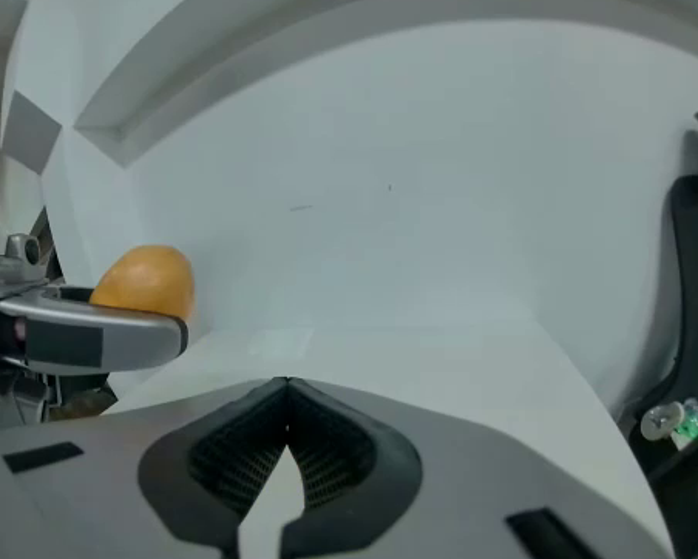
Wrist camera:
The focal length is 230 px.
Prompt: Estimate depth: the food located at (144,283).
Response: About 9.1 cm from the camera.

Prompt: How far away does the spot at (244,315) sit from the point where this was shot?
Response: Roughly 55.6 cm from the viewpoint.

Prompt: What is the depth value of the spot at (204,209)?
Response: It's about 47.5 cm away.

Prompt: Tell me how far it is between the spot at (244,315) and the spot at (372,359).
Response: 34.0 cm

